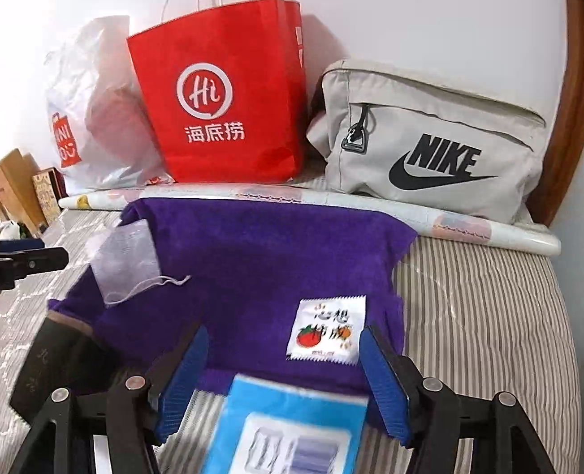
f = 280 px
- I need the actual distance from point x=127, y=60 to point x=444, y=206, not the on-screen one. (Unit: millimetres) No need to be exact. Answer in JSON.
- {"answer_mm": 517}
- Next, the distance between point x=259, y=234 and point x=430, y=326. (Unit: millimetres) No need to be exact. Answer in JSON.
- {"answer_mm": 213}
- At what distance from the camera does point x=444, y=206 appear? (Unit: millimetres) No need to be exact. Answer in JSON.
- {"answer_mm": 305}
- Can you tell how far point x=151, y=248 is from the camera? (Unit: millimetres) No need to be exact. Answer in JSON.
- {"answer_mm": 306}
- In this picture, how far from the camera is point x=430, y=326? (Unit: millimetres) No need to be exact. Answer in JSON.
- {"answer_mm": 236}
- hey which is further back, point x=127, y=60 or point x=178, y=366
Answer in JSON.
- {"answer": "point x=127, y=60"}
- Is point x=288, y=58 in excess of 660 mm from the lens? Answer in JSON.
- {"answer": false}
